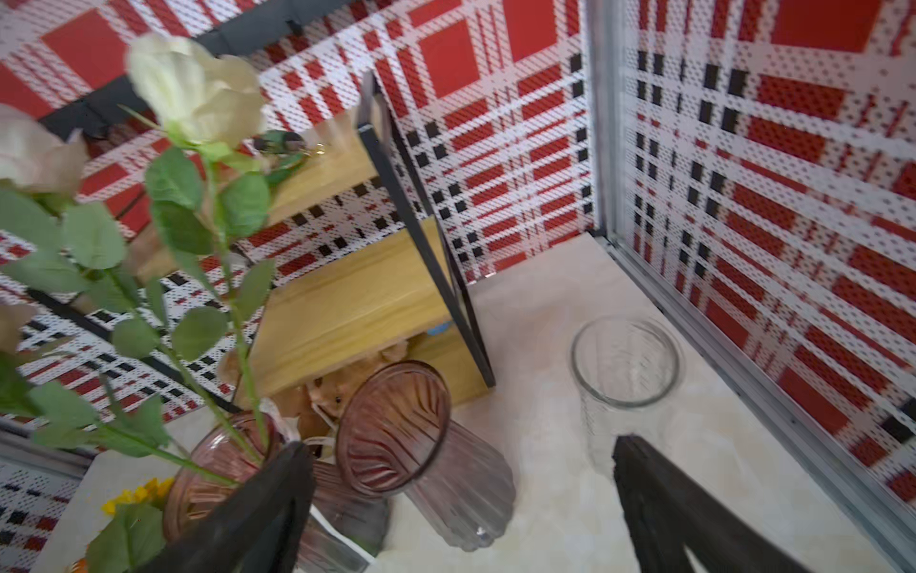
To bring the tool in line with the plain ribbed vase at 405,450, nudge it left.
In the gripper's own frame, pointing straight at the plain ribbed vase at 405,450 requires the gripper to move down.
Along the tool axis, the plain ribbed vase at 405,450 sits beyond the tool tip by 12.8 centimeters.
